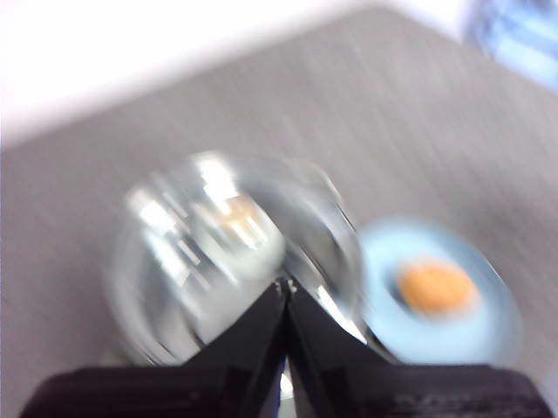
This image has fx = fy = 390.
How far into the scene is the spot at pixel <366, 176>, counting from the camera (cm)? Digits only.
Answer: 68.5
What's the range from the camera to the spot at pixel <71, 57> (cm)? Digits only.
Answer: 67.7
From this vantage point, how far off is the spot at pixel <230, 273> (cm)? Digits only.
Answer: 36.1
Estimate the camera's range to the spot at pixel <166, 360>. Answer in cm. Digits only.
Answer: 32.5
How far off is the spot at pixel <527, 322> from whoever took this picture (cm)? Digits only.
Answer: 51.0
